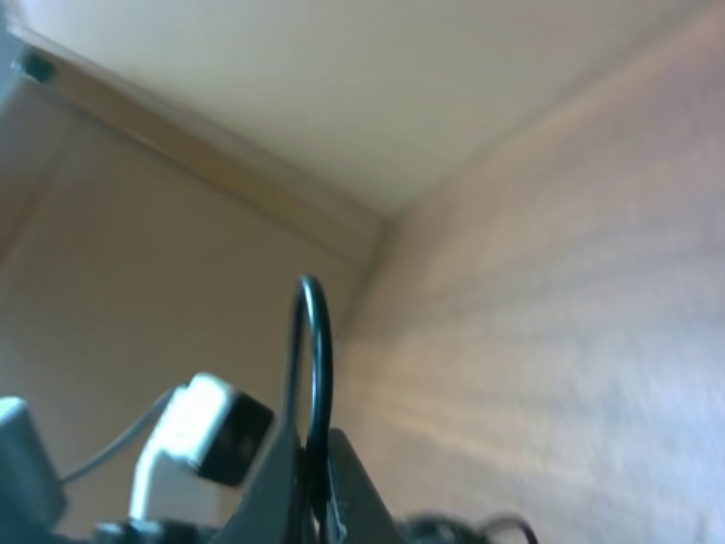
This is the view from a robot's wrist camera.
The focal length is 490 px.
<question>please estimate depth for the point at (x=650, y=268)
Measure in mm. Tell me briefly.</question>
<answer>Depth: 332 mm.</answer>
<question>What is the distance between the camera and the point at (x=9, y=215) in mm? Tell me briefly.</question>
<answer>About 817 mm from the camera.</answer>
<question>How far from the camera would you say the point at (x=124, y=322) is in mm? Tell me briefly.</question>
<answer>Its depth is about 830 mm.</answer>
